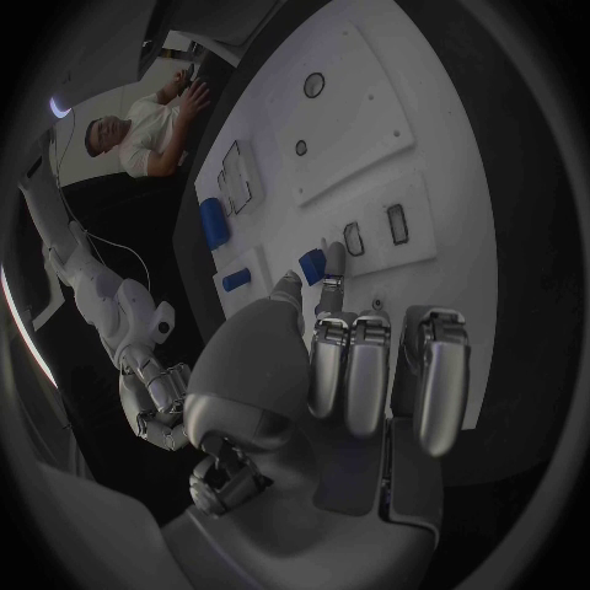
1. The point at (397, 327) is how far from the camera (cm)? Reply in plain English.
Its depth is about 13.7 cm.
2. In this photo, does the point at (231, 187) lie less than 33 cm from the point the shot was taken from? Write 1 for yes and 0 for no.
1
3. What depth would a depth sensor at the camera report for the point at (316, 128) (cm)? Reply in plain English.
I'd estimate 11.4 cm.
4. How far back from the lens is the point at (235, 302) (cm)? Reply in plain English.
26.4 cm.
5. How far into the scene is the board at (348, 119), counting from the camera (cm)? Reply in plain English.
Depth: 9.8 cm.
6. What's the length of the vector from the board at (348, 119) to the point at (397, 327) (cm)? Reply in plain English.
Roughly 14.8 cm in a straight line.
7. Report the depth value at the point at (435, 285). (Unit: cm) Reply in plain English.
About 10.7 cm from the camera.
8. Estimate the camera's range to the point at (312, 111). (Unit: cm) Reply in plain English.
Maybe 10.9 cm.
